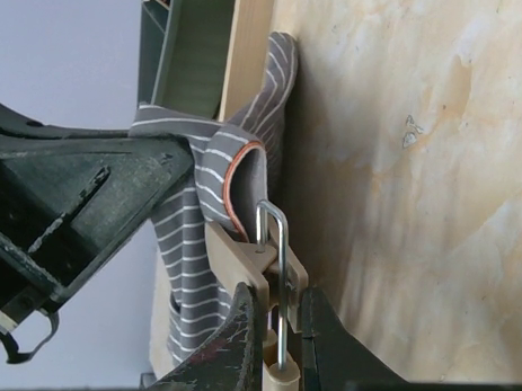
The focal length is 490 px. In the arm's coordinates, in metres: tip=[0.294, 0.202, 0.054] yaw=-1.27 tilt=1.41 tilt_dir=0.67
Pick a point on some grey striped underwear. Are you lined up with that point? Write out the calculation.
Grey striped underwear: pixel (235, 145)
Where the gripper would land if it went straight down: (416, 305)
Offset right in the picture ≈ -0.011 m
Offset up in the picture ≈ 0.052 m
Picture right, in the arm's axes = (cos(yaw), sin(yaw)) = (cos(-1.27), sin(-1.27)) = (0.296, -0.955)
Picture up, in the arm's axes = (-sin(yaw), cos(yaw)) = (0.955, 0.296)
Move = offset right · picture right + offset up · picture up = -0.011 · (0.296, -0.955) + 0.052 · (0.955, 0.296) = (0.046, 0.026) m
New position = tip + move = (0.294, 0.202) + (0.046, 0.026) = (0.340, 0.228) m
Length of the move = √(0.046² + 0.026²) = 0.053 m
Lined up (within 0.02 m)? 0.053 ≥ 0.02, so no
